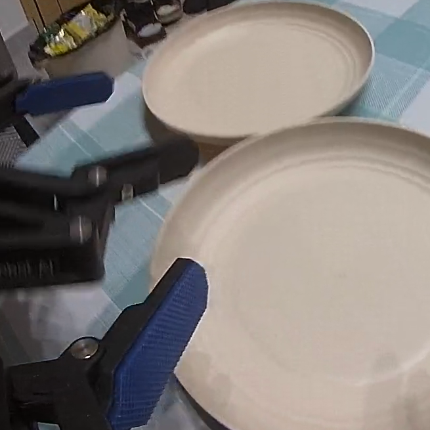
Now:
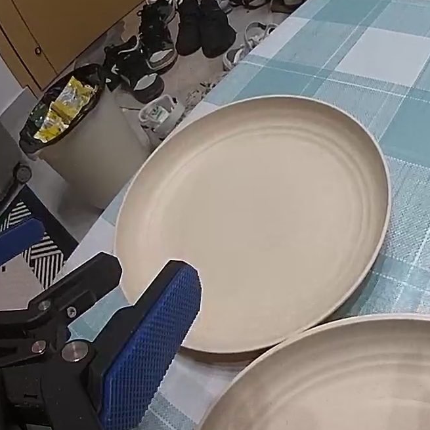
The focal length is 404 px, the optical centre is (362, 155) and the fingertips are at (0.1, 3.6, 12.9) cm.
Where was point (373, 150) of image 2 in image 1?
[363, 36]
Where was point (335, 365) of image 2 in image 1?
[315, 160]
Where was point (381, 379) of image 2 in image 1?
[351, 177]
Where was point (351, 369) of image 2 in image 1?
[328, 166]
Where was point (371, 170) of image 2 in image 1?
[359, 50]
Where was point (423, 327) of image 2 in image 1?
[390, 133]
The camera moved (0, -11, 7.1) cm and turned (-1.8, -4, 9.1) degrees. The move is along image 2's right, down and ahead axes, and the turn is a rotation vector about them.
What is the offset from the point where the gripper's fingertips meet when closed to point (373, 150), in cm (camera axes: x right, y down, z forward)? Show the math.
In image 1: (363, 36)
Lens distortion: small
With the camera's turn undone = (363, 36) rotated by (1.8, 4, -9.1) degrees = (371, 21)
Disparity in y = 21 − 150 = -129 px
Pixels from centre = 21 − 155 = -134 px
Depth = (focal length × move down − pixels from centre × move ahead) / disparity = (404 × (-11) − (-134) × 7.1) / (-129) = (-4444 − (-951.4)) / (-129) = -3492.6 / (-129) = 27.1 cm
Right of the camera = (x − centre x) × depth / focal length = (373 − 362) × 27.1 / 404 = 0.7 cm
Down from the camera = (y − centre y) × depth / focal length = (150 − 155) × 27.1 / 404 = -0.3 cm
Offset = (right, down, depth) − fingertips = (0.7, -0.3, 27.1) − (0.1, 3.6, 12.9) = (0.6, -3.9, 14.2) cm
Between the fingers? no
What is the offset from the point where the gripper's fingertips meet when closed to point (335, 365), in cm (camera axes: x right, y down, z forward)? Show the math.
In image 1: (315, 160)
Lens distortion: too large to triangulate
Estimated depth ≈ 18.9 cm
Right of the camera ≈ -1.4 cm
Down from the camera ≈ 10.9 cm
Offset = (right, down, depth) − fingertips = (-1.4, 10.9, 18.9) − (0.1, 3.6, 12.9) = (-1.5, 7.3, 6.0) cm
Between the fingers? no
